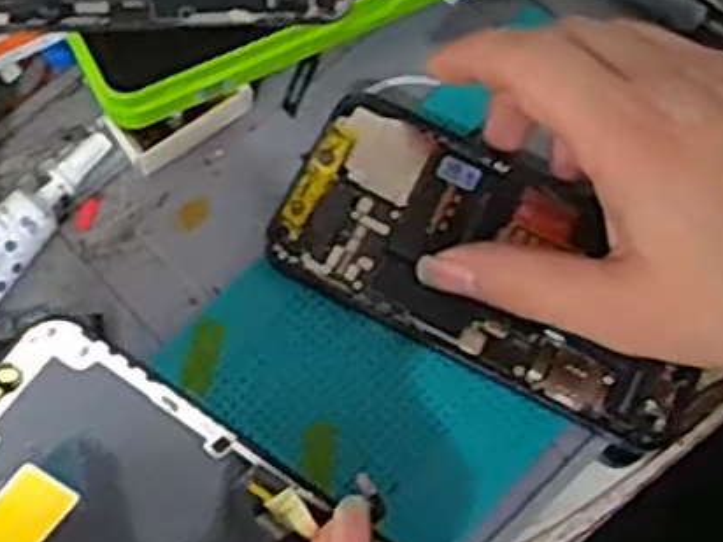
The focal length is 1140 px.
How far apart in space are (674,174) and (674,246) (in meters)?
0.020

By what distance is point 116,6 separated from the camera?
0.371 metres

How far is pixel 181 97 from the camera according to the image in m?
0.374

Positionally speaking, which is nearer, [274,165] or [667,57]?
[667,57]

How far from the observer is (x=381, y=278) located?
0.381 metres

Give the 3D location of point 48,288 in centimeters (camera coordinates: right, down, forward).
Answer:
(-10.6, 0.6, 37.9)

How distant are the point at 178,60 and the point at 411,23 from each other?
9.9 cm

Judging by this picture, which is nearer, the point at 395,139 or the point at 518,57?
the point at 518,57

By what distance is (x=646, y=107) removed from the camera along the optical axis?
12.70 inches

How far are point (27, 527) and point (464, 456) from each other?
152 millimetres

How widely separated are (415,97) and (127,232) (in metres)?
0.112

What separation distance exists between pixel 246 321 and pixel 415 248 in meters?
0.062

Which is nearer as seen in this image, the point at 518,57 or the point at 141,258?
the point at 518,57

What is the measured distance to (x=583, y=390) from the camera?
379 mm

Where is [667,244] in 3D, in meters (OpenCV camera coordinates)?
(0.084, -0.007, 0.321)

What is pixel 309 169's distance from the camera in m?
0.391

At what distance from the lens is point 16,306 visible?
37.5 centimetres

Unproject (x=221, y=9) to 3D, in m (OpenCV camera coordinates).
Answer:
(-0.046, -0.086, 0.371)

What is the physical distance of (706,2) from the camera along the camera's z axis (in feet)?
1.419

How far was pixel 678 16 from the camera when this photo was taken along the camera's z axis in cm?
42.9
